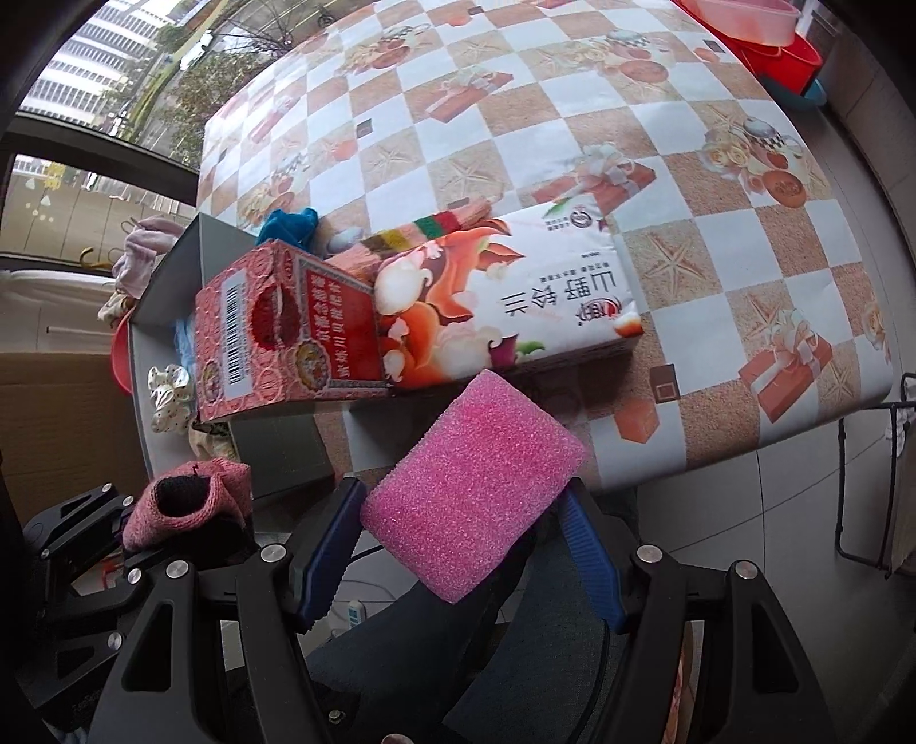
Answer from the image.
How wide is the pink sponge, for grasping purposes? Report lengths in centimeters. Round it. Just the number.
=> 4
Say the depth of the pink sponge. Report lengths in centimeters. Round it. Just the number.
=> 11
